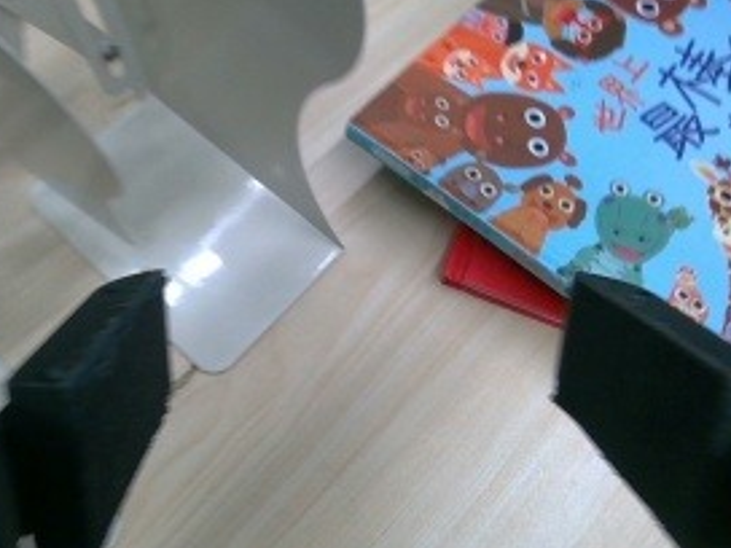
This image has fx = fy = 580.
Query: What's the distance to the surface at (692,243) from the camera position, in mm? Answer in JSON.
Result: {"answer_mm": 248}
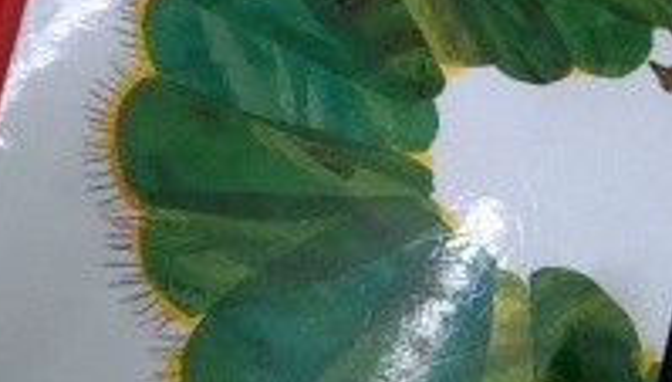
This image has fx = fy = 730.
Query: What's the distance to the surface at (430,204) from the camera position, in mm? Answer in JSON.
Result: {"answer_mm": 96}
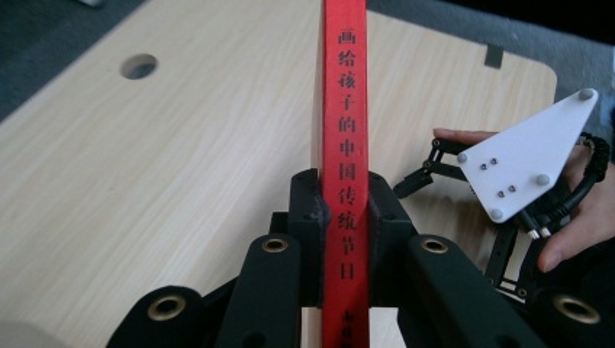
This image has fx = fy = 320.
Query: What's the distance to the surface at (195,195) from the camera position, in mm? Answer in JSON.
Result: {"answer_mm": 335}
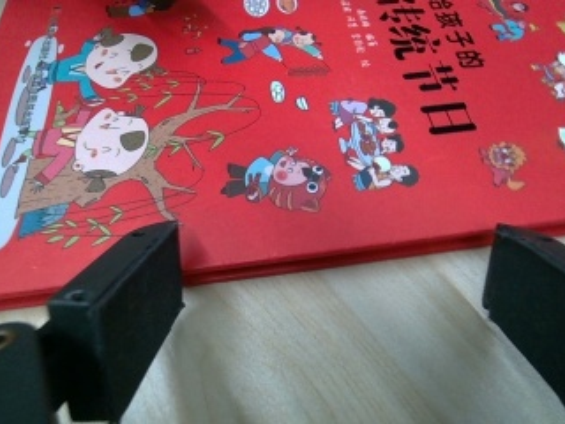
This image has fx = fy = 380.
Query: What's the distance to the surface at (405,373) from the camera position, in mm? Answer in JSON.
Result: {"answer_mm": 93}
